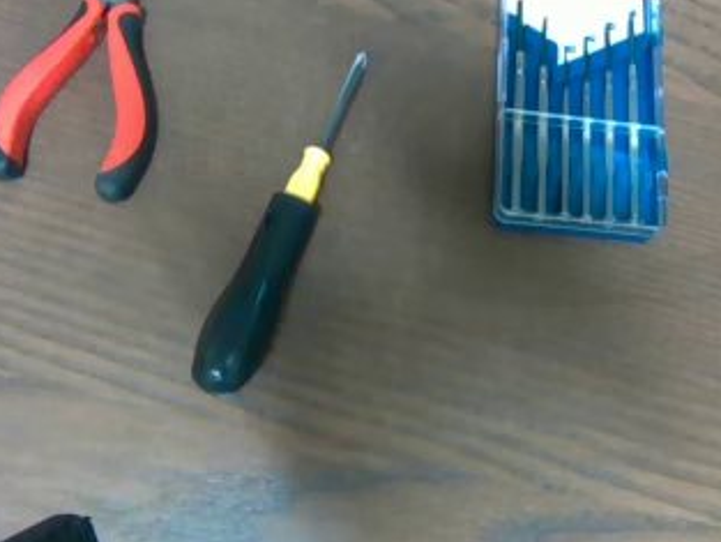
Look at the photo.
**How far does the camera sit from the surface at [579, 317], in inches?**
11.4 inches

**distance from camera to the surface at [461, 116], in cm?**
31.5 centimeters

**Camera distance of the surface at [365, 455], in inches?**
10.8 inches

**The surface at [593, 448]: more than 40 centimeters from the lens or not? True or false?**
false

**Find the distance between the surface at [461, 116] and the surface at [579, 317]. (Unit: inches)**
3.8 inches

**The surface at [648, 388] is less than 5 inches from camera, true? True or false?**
false

